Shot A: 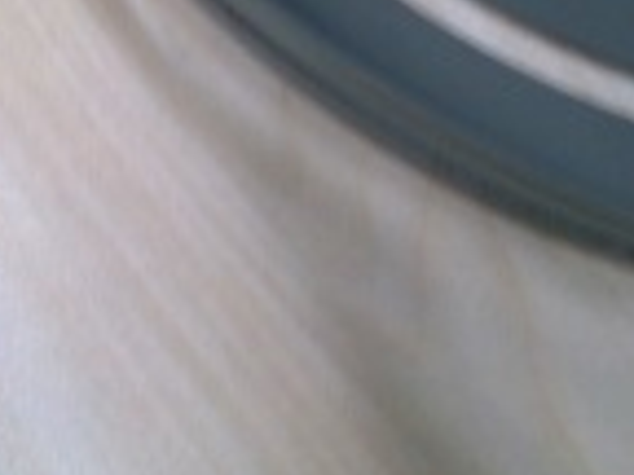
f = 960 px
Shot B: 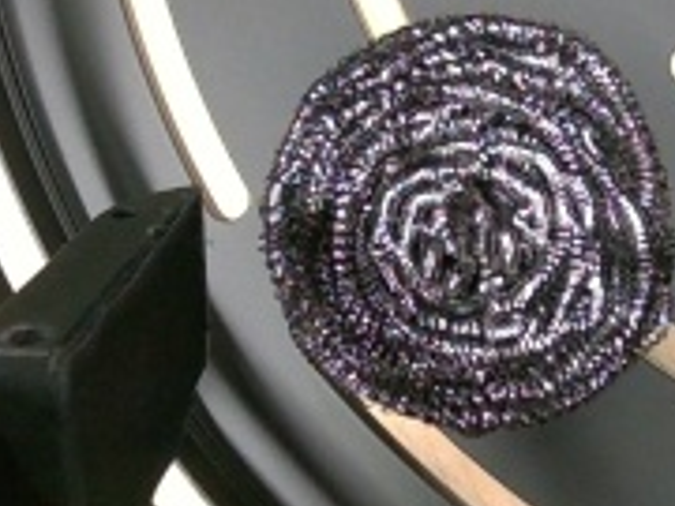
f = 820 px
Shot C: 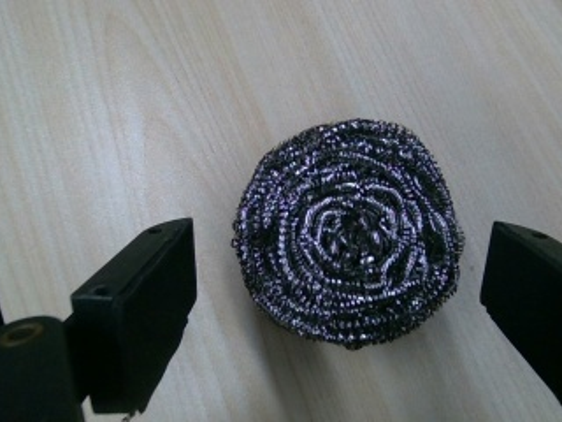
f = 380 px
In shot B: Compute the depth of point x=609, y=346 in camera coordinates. About 10.6 centimetres.
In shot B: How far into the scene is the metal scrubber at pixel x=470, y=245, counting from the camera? It's about 10.7 centimetres away.
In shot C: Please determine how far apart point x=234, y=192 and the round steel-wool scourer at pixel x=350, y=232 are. They're about 5.5 centimetres apart.
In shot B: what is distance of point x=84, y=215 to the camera Somewhere near 15.7 centimetres.
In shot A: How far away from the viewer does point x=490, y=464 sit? It's about 18.0 centimetres away.
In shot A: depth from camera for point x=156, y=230 I'd estimate 18.4 centimetres.
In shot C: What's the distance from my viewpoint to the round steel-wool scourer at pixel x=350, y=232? The depth is 8.9 centimetres.
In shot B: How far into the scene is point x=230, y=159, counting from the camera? 15.3 centimetres from the camera.
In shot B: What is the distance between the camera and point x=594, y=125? Depth: 10.6 centimetres.
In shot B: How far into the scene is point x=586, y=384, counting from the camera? That's 10.8 centimetres.
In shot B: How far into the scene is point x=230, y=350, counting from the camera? 15.5 centimetres from the camera.
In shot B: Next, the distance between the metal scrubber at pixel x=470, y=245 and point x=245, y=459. About 7.0 centimetres apart.
